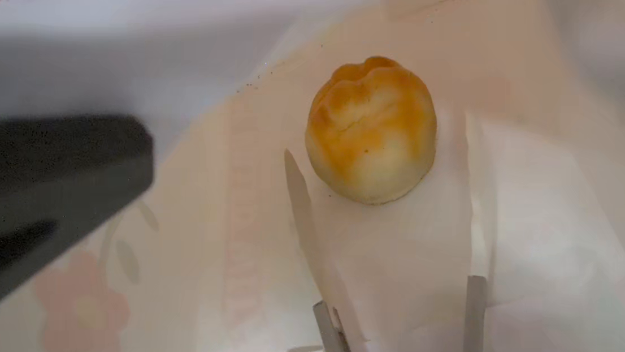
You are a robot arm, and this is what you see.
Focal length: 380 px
Does the small roll seen at (370,132) surpass 3 cm in width? yes
How far away from the viewer does the small roll seen at (370,132) sit? Roughly 18.8 cm from the viewpoint.
